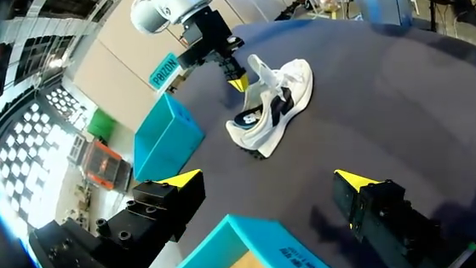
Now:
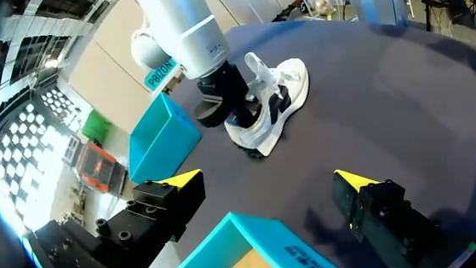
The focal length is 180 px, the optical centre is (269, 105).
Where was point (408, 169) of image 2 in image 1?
[408, 173]
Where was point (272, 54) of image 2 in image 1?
[276, 54]
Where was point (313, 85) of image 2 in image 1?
[317, 87]
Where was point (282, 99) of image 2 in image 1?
[284, 101]
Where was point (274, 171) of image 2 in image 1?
[274, 171]
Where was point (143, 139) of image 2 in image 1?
[147, 139]
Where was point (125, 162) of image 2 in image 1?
[131, 160]
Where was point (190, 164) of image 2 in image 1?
[192, 164]
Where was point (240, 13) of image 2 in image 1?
[245, 11]
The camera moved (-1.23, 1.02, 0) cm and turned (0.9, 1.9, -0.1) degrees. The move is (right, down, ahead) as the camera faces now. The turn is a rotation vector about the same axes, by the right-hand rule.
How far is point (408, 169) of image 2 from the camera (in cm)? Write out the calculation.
In image 1: (408, 173)
Lens distortion: too large to triangulate
Depth by eye ≈ 23.7 cm
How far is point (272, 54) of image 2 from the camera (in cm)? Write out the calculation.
In image 1: (276, 54)
Lens distortion: small
Without the rotation = (276, 54) rotated by (-0.9, -1.9, 0.1) degrees = (270, 57)
Disparity in y = 57 − 54 = 3 px, too small to triangulate
Depth by eye ≈ 68.8 cm
